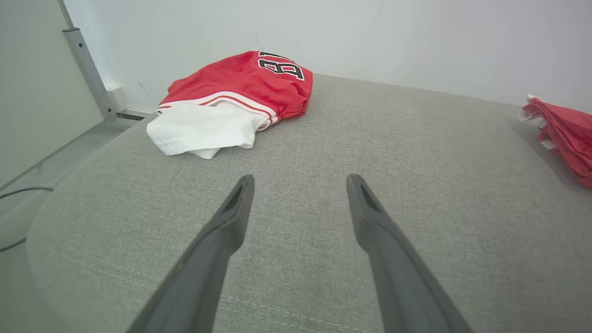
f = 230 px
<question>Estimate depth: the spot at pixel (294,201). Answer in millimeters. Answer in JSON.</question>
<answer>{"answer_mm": 221}</answer>
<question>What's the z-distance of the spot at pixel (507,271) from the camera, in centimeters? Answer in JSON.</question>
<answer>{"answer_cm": 17.7}</answer>
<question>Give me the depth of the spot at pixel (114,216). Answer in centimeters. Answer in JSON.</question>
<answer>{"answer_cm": 21.3}</answer>
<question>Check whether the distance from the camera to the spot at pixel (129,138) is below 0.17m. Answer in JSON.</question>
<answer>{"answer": false}</answer>
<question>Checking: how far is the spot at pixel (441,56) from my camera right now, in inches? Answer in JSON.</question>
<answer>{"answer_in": 22.8}</answer>
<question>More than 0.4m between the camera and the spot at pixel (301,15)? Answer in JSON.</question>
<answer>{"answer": true}</answer>
